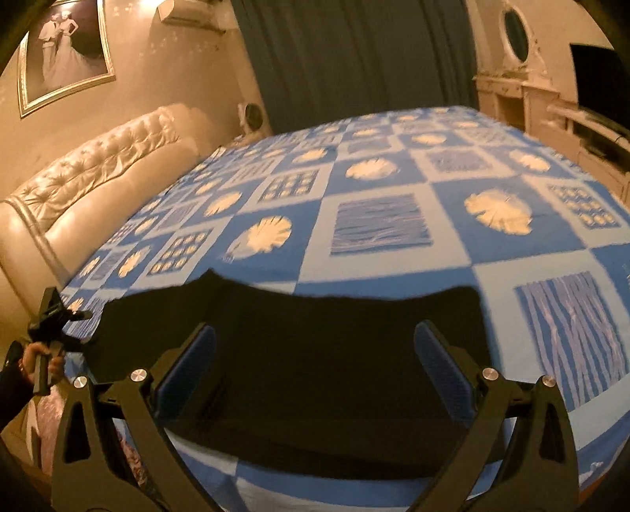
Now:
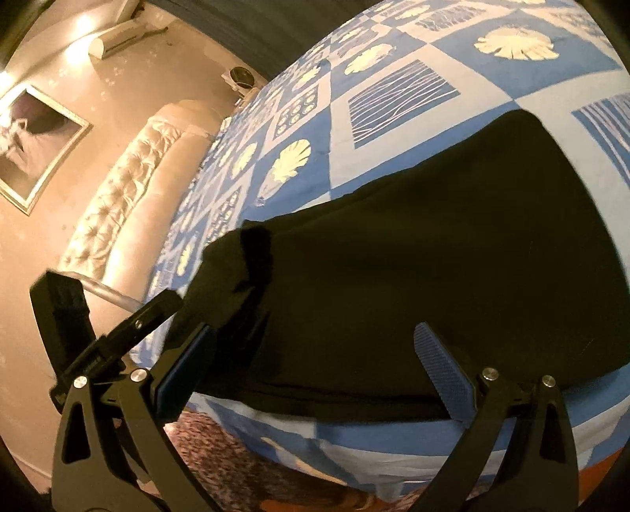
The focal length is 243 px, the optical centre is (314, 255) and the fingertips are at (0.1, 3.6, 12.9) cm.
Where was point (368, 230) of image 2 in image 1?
[323, 334]
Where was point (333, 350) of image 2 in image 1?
[271, 411]
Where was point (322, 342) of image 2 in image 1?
[262, 402]
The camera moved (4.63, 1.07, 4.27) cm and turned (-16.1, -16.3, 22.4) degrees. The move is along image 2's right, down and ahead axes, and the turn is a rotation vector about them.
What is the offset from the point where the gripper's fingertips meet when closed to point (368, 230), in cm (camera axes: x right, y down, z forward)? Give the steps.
In image 1: (323, 334)
Lens distortion: small
With the camera's turn undone = (323, 334) rotated by (16.1, 16.3, -22.4) degrees = (409, 244)
Parallax in x = 409 - 368 = 41 px
Pixels from centre = 409 - 314 = 95 px
Depth = (focal length * move right - pixels from centre * move ahead) / parallax = (243 * 4.63 - 95 * 4.27) / 41 = (1125.09 - 405.65) / 41 = 719.44 / 41 = 17.5 cm
Right of the camera = (x - centre x) * depth / focal length = (368 - 314) * 17.5 / 243 = 3.9 cm
Down from the camera = (y - centre y) * depth / focal length = (230 - 255) * 17.5 / 243 = -1.8 cm
From the fingertips = (right, down, depth) - fingertips = (3.9, -1.8, 17.5) - (0.1, 3.6, 12.9) = (3.8, -5.4, 4.6) cm
Between the fingers? no
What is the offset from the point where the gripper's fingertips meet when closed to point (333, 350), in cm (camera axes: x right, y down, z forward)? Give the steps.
In image 1: (271, 411)
Lens distortion: large, but it mostly cancels out here
With the camera's turn undone = (271, 411) rotated by (16.1, 16.3, -22.4) degrees = (384, 322)
Parallax in x = 384 - 333 = 51 px
Pixels from centre = 384 - 314 = 70 px
Depth = (focal length * move right - pixels from centre * move ahead) / parallax = (243 * 4.63 - 70 * 4.27) / 51 = (1125.09 - 298.9) / 51 = 826.19 / 51 = 16.2 cm
Right of the camera ≈ 1.3 cm
Down from the camera ≈ 6.8 cm
From the fingertips = (right, down, depth) - fingertips = (1.3, 6.8, 16.2) - (0.1, 3.6, 12.9) = (1.2, 3.2, 3.3) cm
Between the fingers? no
